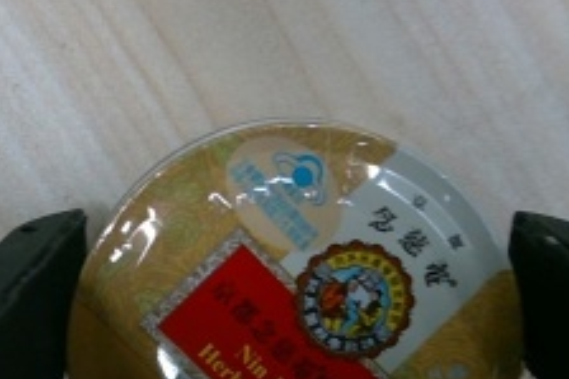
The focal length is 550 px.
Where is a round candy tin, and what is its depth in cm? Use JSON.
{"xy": [295, 329], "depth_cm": 8.0}
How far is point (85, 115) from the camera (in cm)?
9.9
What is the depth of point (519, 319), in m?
0.077
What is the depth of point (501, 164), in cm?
10.5
